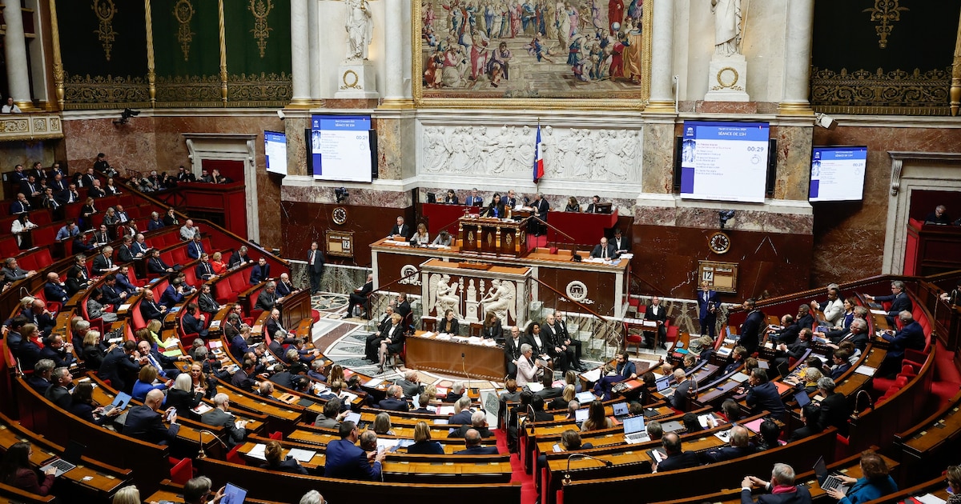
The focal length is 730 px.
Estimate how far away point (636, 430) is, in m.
8.08
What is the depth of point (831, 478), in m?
6.39
